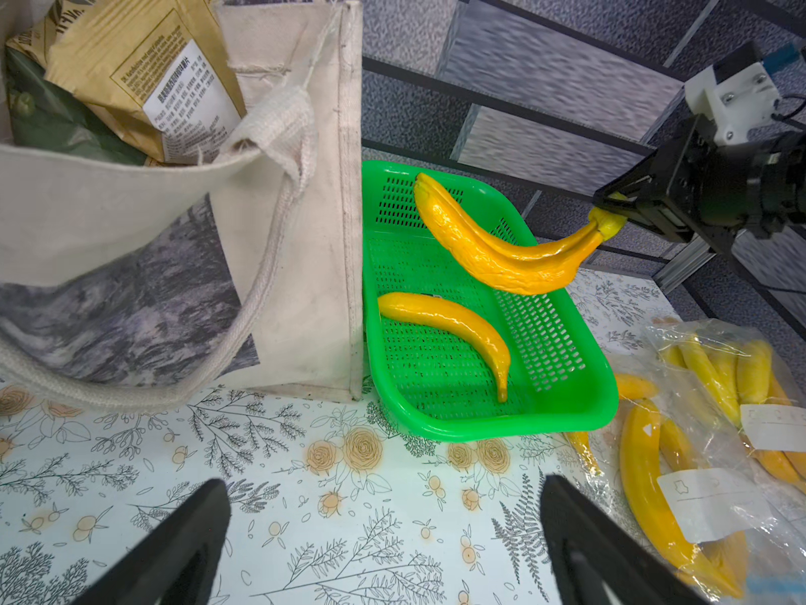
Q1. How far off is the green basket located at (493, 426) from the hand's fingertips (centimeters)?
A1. 21.2 centimeters.

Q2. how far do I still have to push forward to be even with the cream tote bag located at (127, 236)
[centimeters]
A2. 5.9 centimeters.

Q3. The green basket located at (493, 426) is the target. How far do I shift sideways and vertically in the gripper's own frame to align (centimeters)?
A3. Right: 9.3 centimeters, then down: 12.5 centimeters.

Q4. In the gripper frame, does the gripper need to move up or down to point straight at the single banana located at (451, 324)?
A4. Down.

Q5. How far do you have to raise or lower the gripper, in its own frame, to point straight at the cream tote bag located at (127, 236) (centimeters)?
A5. Up: 5.1 centimeters.

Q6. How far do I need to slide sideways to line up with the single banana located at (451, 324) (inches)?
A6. Right: 3.6 inches.

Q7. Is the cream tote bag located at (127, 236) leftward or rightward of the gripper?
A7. Left.

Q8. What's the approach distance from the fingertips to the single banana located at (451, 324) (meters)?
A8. 0.310 meters.

